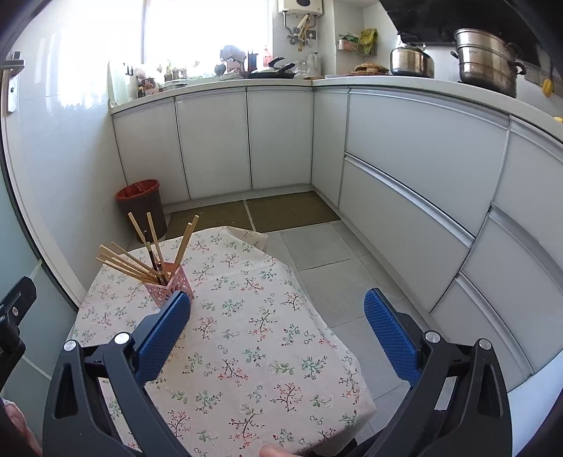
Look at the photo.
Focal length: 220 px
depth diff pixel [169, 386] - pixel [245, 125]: -0.840 m
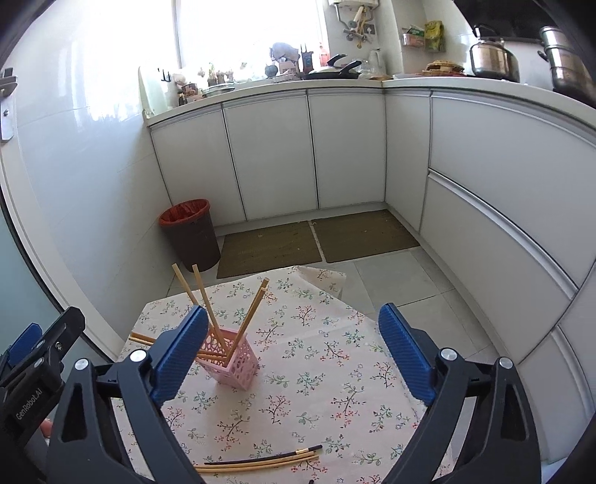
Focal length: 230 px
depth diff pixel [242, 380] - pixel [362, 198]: -0.925 m
